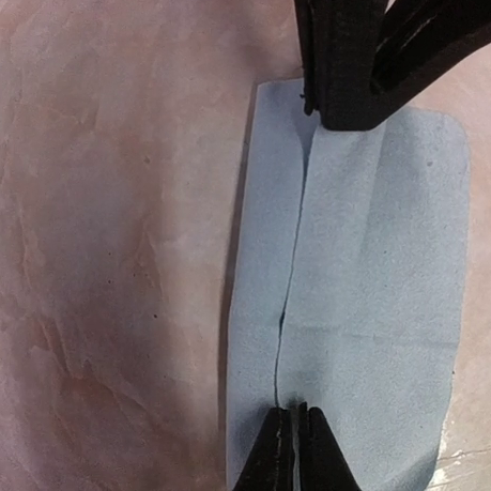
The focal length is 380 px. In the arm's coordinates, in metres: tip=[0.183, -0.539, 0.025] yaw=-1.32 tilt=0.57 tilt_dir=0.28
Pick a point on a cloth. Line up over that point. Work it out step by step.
Cloth: at (344, 319)
Going straight down, the gripper lands at: (295, 405)
Offset right in the picture ≈ 0.015 m
Offset up in the picture ≈ 0.027 m
Picture right, in the arm's axes = (cos(yaw), sin(yaw)) = (cos(-1.32), sin(-1.32)) = (0.248, -0.969)
Picture up, in the arm's axes = (-sin(yaw), cos(yaw)) = (0.969, 0.248)
Move = offset right × picture right + offset up × picture up = 0.015 × (0.248, -0.969) + 0.027 × (0.969, 0.248) = (0.030, -0.008) m
Goal = tip + move = (0.183, -0.539) + (0.030, -0.008) = (0.213, -0.547) m
Length of the move = √(0.030² + (-0.008)²) = 0.031 m
Already lined up (within 0.02 m)? 0.031 ≥ 0.02, so no
